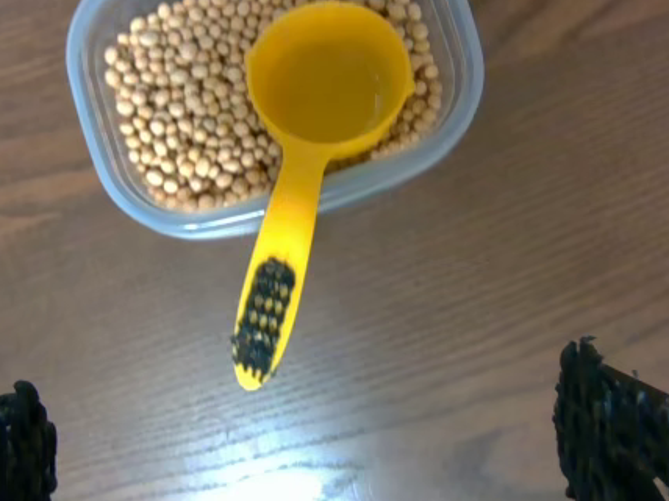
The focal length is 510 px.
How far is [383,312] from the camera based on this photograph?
27.3 centimetres

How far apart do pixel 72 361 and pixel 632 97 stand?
329 mm

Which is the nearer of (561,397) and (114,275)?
(561,397)

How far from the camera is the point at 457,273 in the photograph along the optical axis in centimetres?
27.4

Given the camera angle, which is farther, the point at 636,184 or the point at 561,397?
the point at 636,184

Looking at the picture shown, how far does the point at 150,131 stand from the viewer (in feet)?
0.685

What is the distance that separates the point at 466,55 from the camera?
0.198 m

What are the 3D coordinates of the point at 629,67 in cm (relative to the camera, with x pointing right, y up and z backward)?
(15.3, 9.6, -27.7)

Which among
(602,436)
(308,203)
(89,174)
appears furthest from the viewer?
(89,174)

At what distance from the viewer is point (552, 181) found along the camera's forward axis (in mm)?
276

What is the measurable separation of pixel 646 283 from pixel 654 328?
0.078 feet

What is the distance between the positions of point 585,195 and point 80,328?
27.8 centimetres

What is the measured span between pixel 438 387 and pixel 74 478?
0.666 ft

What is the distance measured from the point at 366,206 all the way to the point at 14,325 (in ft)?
0.666

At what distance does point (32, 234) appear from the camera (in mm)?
263

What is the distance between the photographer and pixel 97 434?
26.6 cm

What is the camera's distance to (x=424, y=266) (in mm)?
273

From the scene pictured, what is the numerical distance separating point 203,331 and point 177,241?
5.1 centimetres

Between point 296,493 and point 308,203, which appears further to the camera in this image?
point 296,493

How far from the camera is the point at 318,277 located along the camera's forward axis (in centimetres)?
27.1

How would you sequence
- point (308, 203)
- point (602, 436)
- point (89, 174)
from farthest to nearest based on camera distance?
point (89, 174) → point (308, 203) → point (602, 436)

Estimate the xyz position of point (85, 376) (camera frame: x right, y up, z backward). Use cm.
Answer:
(-13.6, -6.9, -26.5)

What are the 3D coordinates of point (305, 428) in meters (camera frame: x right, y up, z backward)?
(-0.016, -0.095, -0.272)
